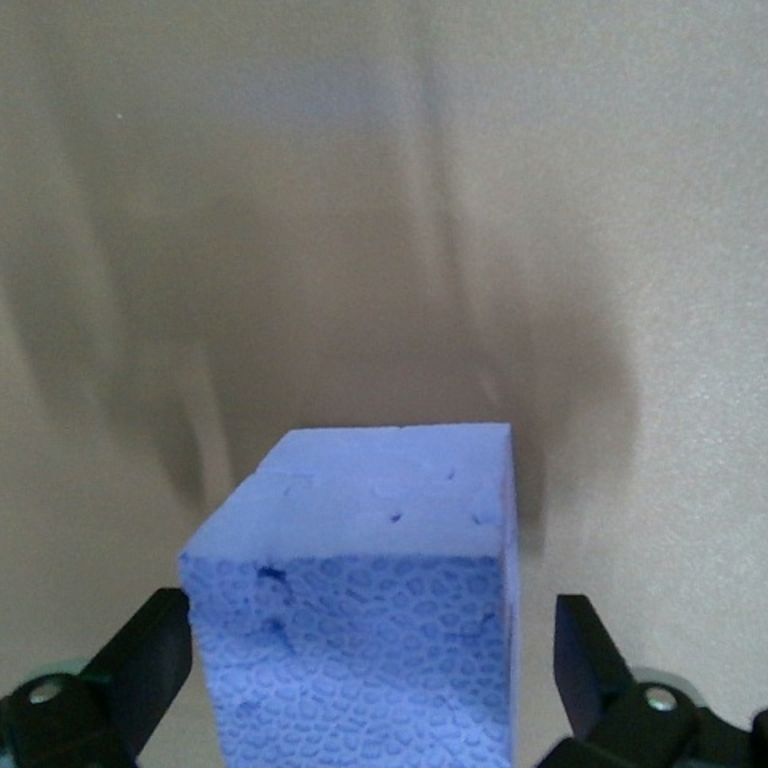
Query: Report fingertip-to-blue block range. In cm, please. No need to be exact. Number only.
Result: 6
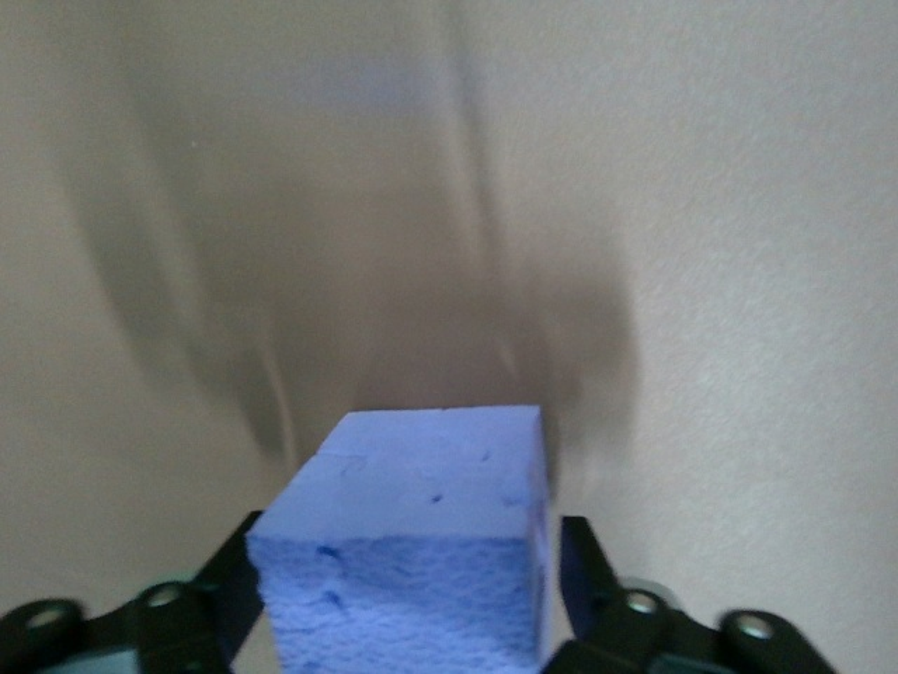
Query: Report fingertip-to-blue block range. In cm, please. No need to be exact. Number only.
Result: 6
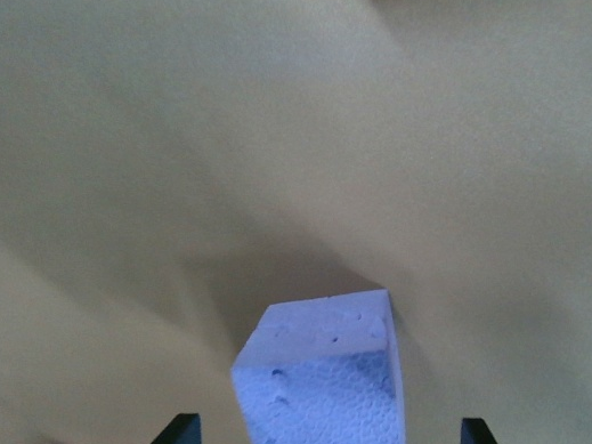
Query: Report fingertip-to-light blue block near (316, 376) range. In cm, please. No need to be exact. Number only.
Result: 3
